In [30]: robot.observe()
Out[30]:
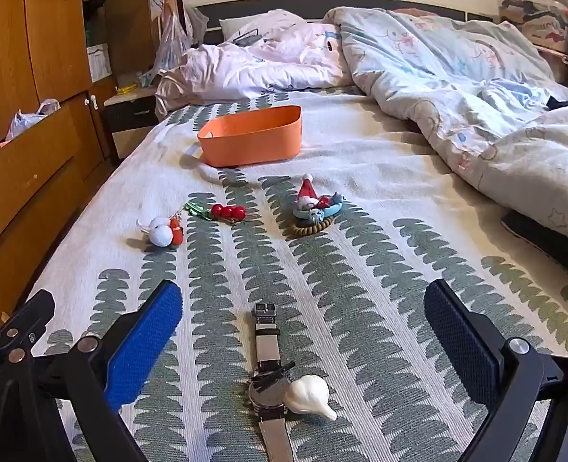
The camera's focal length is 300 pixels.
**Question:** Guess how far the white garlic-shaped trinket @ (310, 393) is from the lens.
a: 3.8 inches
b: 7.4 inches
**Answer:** b

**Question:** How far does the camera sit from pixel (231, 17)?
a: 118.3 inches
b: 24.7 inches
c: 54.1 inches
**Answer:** c

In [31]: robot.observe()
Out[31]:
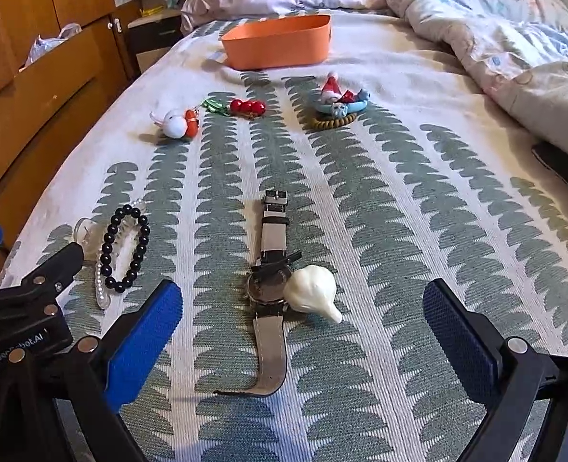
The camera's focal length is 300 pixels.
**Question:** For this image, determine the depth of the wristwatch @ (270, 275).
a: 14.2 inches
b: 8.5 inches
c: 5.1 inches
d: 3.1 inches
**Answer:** b

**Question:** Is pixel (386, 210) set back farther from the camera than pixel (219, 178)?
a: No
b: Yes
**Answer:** a

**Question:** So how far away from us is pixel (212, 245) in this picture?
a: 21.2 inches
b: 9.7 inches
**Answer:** b

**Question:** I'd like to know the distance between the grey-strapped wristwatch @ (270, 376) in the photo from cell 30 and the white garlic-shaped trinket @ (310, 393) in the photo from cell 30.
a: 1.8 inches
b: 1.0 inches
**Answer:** a

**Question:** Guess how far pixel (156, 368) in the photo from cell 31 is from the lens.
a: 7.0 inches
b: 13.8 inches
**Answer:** a

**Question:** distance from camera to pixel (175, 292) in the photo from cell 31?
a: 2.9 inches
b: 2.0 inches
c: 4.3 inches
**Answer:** c

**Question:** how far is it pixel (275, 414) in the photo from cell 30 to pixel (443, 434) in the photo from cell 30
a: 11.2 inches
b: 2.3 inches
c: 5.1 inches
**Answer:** c

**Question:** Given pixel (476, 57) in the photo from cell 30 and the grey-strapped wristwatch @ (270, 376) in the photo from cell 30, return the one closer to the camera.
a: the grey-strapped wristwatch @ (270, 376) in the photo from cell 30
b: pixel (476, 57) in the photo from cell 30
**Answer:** a

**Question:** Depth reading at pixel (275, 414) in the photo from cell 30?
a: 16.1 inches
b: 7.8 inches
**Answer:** b

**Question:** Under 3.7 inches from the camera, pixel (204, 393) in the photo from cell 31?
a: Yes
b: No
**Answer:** b

